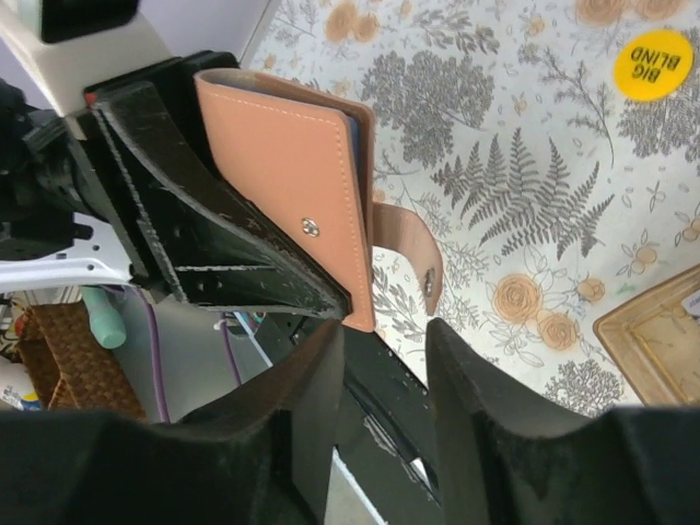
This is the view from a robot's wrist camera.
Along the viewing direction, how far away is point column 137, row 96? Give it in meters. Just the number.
0.183
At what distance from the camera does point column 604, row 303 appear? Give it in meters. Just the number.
0.328
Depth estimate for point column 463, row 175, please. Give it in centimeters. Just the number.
41.2
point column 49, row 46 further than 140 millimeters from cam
yes
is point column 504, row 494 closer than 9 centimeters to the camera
yes
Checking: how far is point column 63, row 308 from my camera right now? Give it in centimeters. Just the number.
77.6
